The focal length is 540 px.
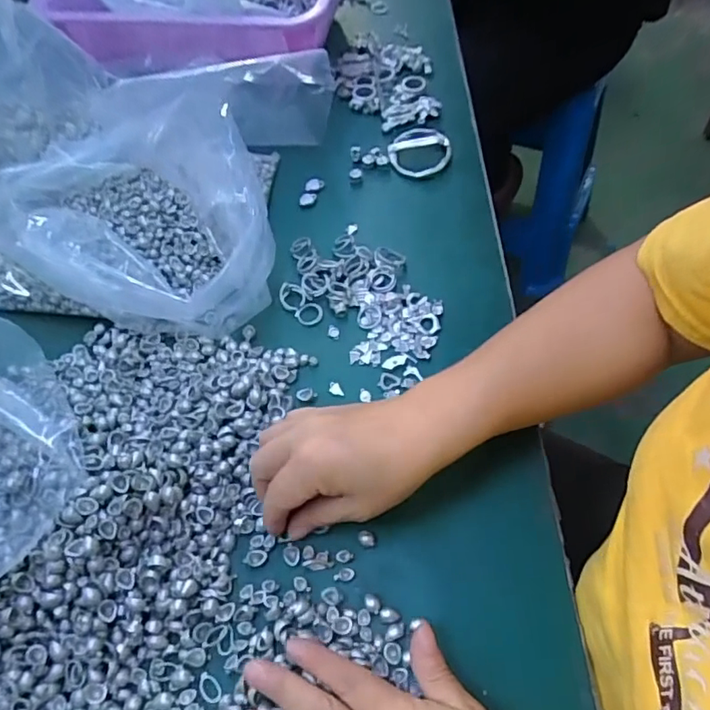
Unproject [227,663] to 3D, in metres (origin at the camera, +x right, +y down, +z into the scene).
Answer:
(-0.074, 0.181, 0.305)

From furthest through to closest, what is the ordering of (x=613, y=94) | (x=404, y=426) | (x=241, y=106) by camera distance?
(x=613, y=94)
(x=241, y=106)
(x=404, y=426)

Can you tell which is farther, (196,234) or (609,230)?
(609,230)

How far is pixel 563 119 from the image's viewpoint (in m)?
0.945

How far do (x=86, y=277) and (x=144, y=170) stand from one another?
12.7 cm

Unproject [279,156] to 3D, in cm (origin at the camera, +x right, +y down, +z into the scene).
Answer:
(-7.1, -18.9, 54.8)

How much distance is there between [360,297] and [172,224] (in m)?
0.158

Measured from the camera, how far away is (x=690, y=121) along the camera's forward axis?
1.377 metres

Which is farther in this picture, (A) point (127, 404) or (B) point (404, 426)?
(A) point (127, 404)

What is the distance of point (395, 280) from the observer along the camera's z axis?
1.485 feet

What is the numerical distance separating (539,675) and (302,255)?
36.2cm

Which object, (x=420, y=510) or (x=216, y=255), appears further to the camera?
(x=216, y=255)

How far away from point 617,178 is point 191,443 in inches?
53.78

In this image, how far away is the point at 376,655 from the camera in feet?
0.970

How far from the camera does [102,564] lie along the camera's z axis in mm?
322

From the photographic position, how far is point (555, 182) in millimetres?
1054

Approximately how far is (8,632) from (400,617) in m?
0.218

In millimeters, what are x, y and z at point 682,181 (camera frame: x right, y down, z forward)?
(872, -458, 1410)

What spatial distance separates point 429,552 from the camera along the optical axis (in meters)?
0.328

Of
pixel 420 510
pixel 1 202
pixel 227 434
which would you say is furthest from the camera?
pixel 1 202

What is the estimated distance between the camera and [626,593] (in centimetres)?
23.3

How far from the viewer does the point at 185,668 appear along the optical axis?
0.303 metres

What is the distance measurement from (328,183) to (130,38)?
0.254 metres
